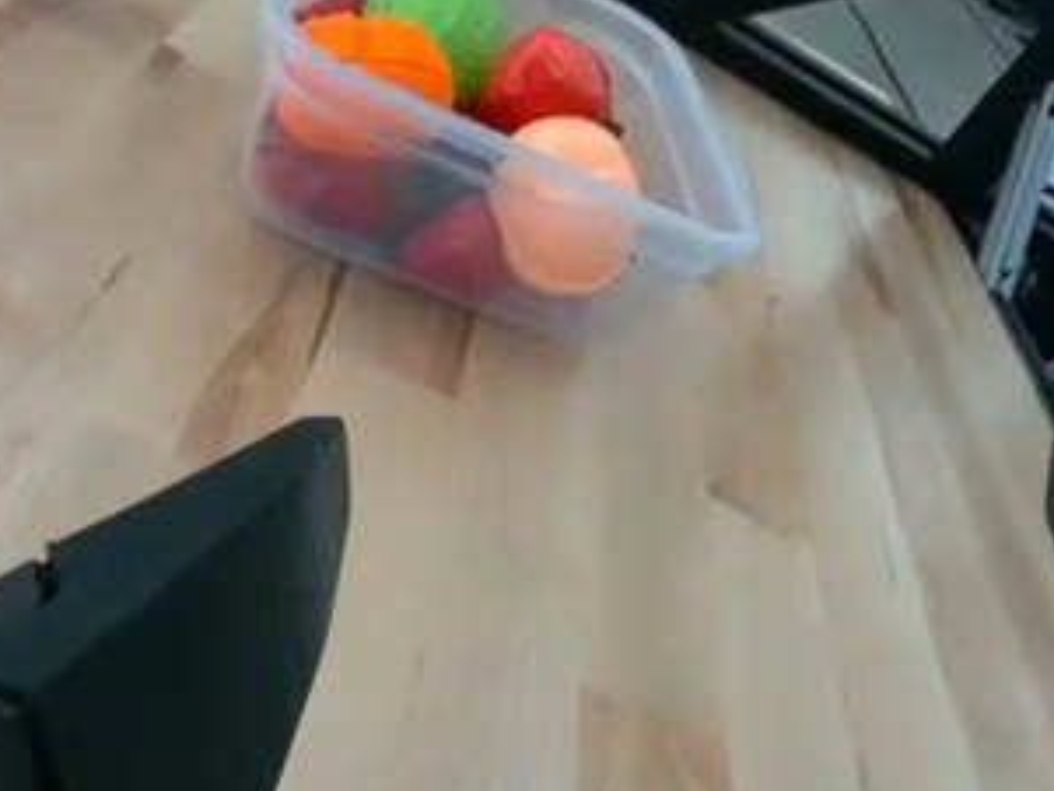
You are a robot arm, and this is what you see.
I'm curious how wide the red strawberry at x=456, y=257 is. Looks like 1.1 in.
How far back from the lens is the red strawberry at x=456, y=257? About 13.0 in from the camera.
